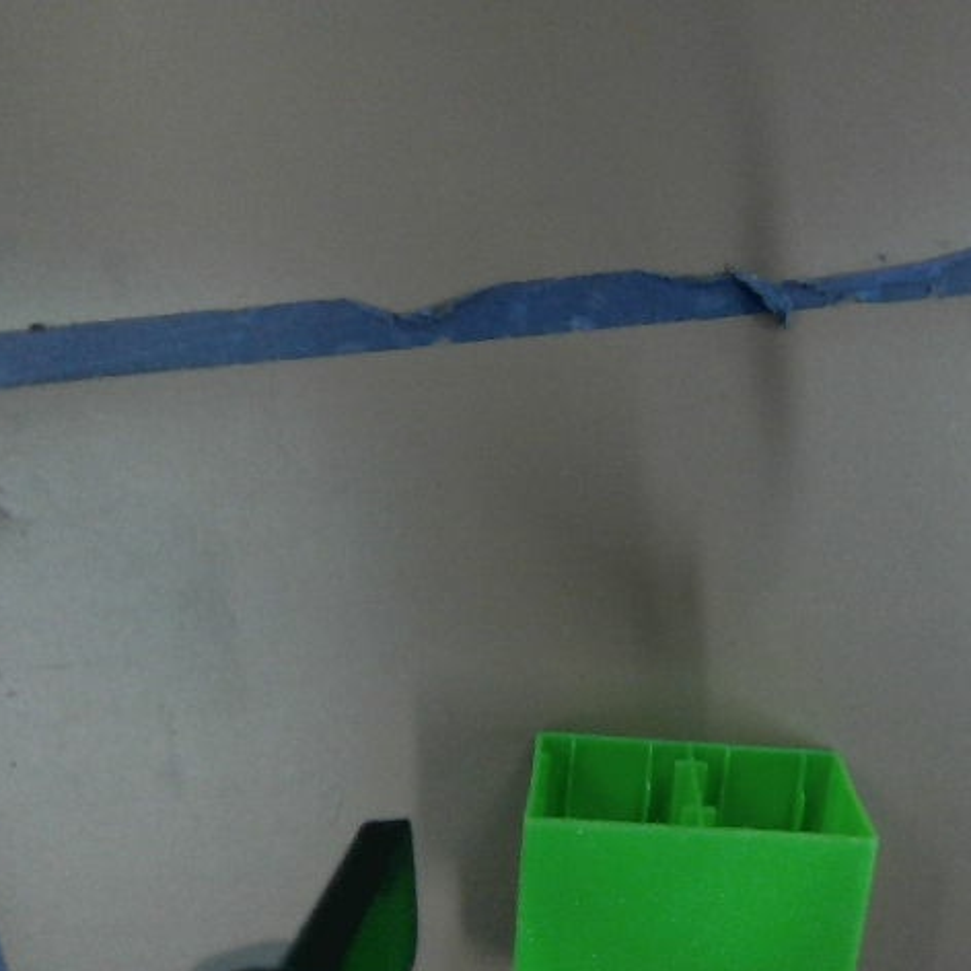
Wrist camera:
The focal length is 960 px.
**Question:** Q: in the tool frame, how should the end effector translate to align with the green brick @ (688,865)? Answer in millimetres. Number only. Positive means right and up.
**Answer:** (-2, -5)

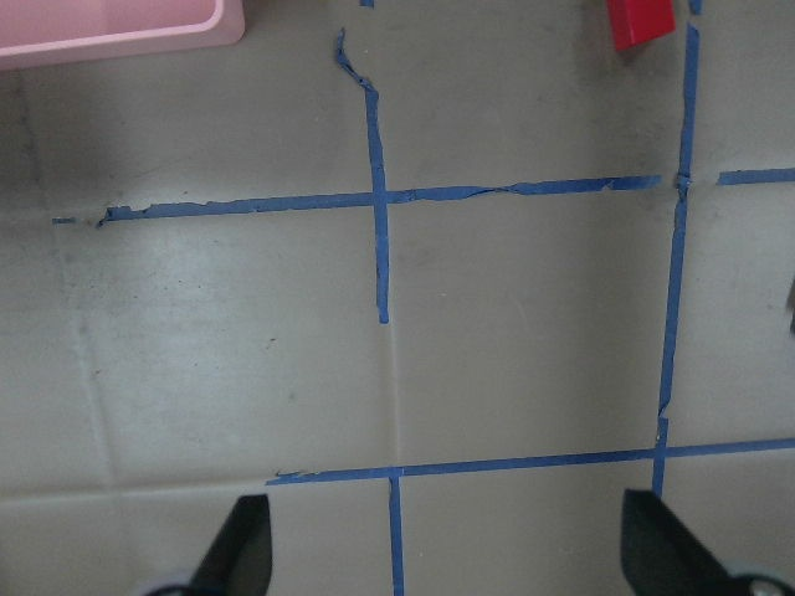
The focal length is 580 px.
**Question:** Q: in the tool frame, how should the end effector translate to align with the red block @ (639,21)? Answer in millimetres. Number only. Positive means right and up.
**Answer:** (147, 220)

